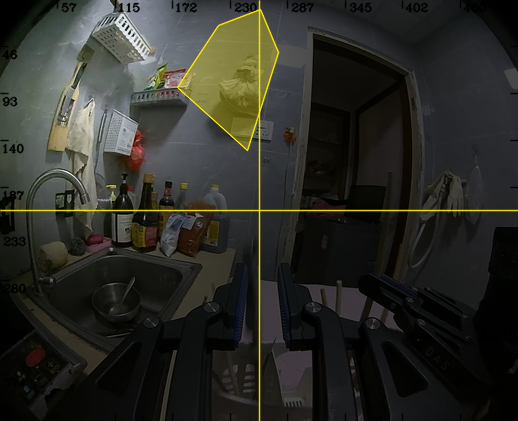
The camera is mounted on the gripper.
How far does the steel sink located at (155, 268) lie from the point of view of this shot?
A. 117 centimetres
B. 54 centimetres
B. 54 centimetres
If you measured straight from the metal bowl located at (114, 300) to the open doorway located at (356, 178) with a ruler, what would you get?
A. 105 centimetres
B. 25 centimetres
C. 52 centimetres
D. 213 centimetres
D. 213 centimetres
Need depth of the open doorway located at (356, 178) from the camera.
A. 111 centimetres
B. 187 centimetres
B. 187 centimetres
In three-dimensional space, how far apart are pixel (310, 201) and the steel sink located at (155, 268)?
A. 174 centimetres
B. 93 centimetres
A. 174 centimetres
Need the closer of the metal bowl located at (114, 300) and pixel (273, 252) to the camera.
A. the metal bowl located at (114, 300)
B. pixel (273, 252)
A. the metal bowl located at (114, 300)
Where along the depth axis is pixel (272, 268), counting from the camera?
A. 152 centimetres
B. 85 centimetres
B. 85 centimetres
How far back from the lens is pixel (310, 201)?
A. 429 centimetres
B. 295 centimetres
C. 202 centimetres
C. 202 centimetres
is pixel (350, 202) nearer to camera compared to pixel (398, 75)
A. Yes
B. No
B. No
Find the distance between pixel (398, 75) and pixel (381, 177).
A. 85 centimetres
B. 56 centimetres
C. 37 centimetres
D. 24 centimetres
A. 85 centimetres
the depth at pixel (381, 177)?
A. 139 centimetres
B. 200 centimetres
A. 139 centimetres
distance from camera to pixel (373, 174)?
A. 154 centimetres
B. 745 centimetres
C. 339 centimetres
A. 154 centimetres
